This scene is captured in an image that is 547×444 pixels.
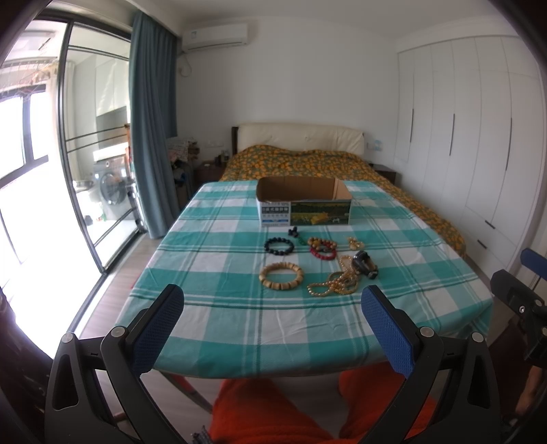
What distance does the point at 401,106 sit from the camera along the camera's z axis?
2.07 meters

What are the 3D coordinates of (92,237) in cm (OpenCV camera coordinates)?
(-137.1, 8.5, 118.3)

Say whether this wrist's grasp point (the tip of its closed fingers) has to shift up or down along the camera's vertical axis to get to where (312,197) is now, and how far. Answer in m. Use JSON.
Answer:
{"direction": "up", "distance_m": 0.136}

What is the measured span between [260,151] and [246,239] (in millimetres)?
1827

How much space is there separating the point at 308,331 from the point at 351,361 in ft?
0.27

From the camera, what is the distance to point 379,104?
7.095 feet

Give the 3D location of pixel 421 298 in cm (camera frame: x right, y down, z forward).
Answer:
(29.5, 14.1, 32.1)

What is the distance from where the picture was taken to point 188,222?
59.5cm

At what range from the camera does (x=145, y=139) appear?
55.56 inches

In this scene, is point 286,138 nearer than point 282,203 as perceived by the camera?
No

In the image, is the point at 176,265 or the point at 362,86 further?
the point at 362,86

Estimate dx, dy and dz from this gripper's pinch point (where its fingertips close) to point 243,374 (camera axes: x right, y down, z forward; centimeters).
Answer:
(-3.7, 16.7, 10.5)

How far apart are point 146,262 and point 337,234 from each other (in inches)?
59.19

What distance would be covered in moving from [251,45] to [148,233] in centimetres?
245.4

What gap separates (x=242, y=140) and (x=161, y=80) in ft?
3.80

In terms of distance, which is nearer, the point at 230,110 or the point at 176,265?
the point at 176,265

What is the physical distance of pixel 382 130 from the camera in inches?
91.44

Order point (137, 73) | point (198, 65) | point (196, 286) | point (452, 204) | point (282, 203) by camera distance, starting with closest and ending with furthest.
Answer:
point (196, 286) → point (282, 203) → point (137, 73) → point (452, 204) → point (198, 65)

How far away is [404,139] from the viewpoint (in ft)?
7.12

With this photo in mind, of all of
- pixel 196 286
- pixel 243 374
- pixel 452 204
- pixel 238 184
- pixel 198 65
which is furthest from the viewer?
pixel 198 65

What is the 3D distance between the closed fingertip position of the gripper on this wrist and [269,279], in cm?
27.4

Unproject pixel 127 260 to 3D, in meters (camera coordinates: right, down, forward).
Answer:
(-1.205, 0.282, 1.455)

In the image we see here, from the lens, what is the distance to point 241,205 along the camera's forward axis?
27.38 inches

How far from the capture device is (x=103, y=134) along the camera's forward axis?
53.42 inches

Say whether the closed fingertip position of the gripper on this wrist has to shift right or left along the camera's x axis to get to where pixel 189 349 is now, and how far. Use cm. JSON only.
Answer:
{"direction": "left", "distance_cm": 11.9}

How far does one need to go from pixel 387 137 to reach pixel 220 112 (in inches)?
85.89

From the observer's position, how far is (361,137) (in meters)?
2.27
